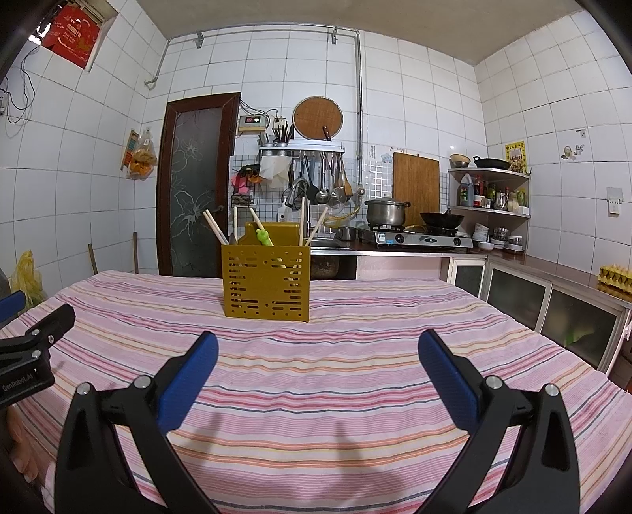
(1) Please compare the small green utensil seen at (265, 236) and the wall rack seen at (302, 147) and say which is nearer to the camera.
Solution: The small green utensil.
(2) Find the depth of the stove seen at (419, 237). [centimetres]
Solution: About 132 centimetres.
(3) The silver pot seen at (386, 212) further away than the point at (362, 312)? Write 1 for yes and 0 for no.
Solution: 1
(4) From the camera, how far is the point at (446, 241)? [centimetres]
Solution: About 134 centimetres.
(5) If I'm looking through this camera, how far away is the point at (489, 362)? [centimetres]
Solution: About 25 centimetres.
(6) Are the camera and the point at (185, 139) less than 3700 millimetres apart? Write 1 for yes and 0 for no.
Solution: 1
